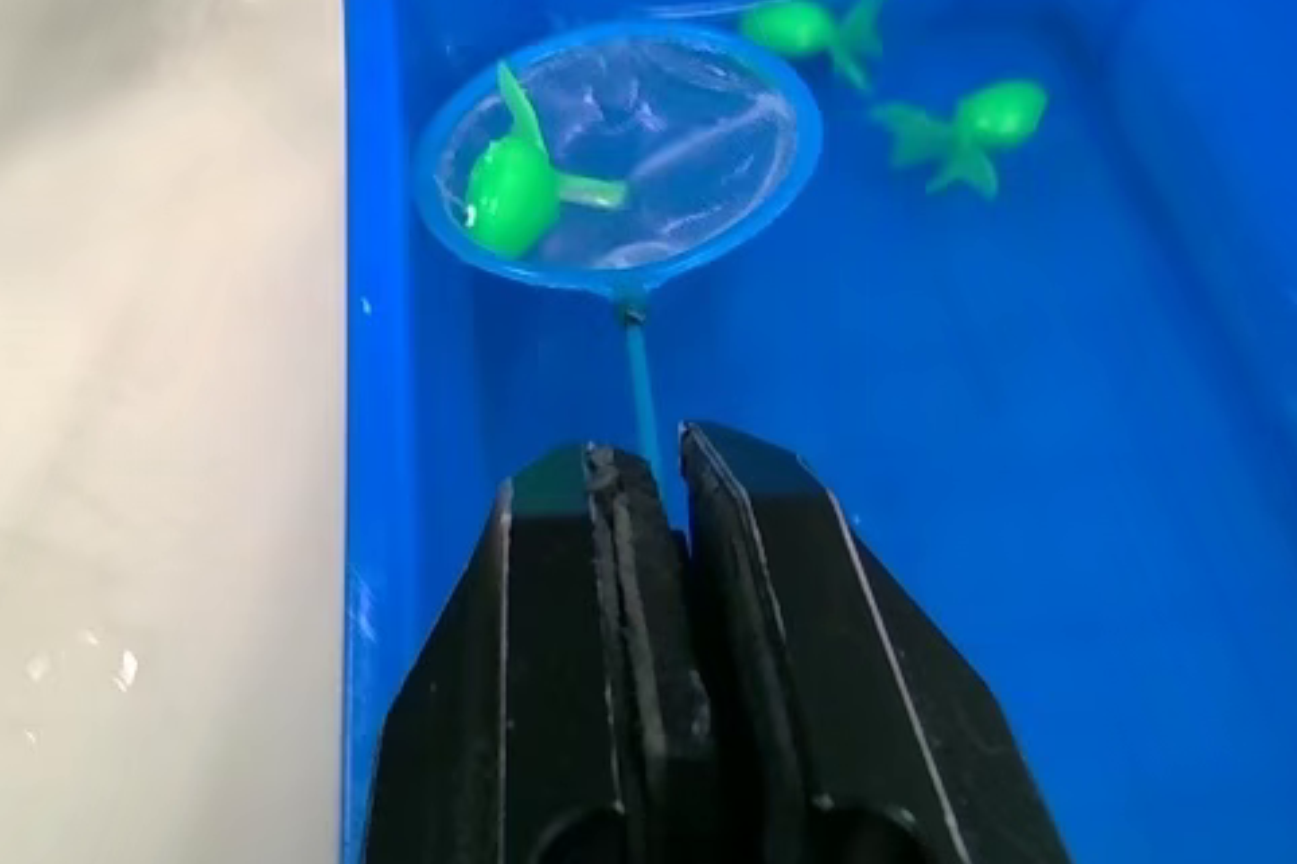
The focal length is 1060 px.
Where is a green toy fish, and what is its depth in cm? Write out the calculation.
Position in the image: (996, 119)
Opposite edges: (892, 159), (1032, 133)
Size in the image = sqrt((1032 - 892)**2 + (159 - 133)**2) = 142 px
Actual size ~ 3.2 cm
Depth = focal length * actual size / size in the image = 1060 * 3.2 / 142 = 23.9 cm
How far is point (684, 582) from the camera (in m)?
0.074
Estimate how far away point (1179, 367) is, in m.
0.213
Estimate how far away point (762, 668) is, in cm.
6.2
